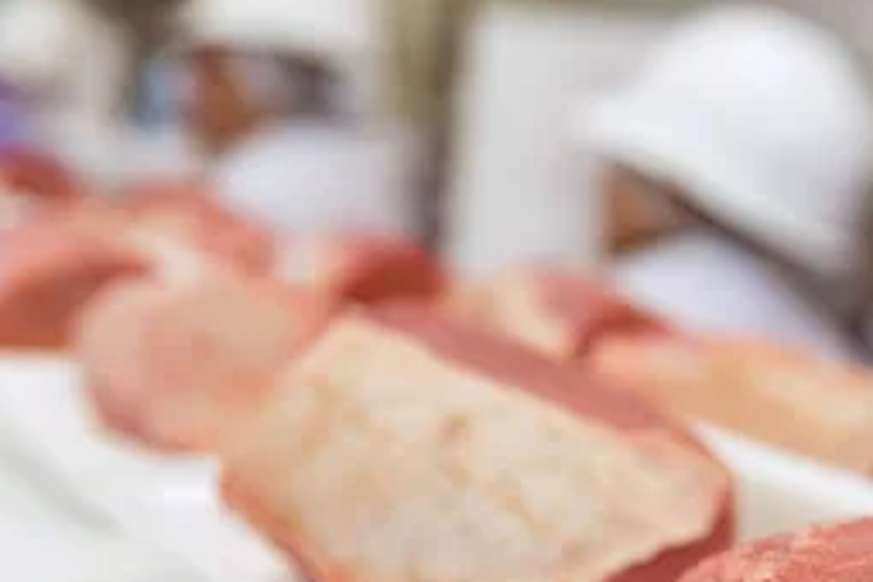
the white hard hat at x=751, y=128 camera depth (metres) ... 2.51
the spot at pixel x=508, y=148 camera range (metres) ... 3.28
viewer distance to the spot at pixel x=388, y=518 (metres) ... 1.22
measured distance the white hard hat at x=751, y=128 to the spot at pixel x=508, y=148 (metres) ... 0.81
